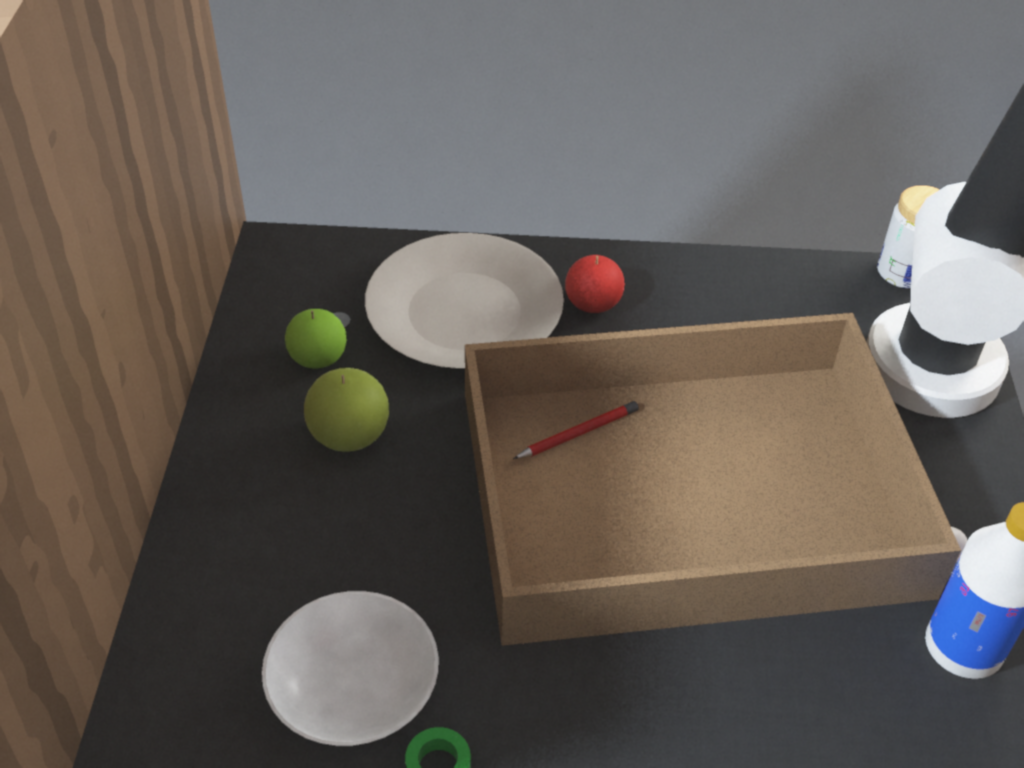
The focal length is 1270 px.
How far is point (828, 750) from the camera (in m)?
1.051
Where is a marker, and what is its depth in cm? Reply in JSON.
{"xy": [578, 430], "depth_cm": 127.0}
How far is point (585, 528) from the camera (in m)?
1.199
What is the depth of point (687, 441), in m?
1.276
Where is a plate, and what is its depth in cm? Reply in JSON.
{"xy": [461, 296], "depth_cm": 141.5}
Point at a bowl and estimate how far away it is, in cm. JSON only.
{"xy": [350, 668], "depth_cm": 109.1}
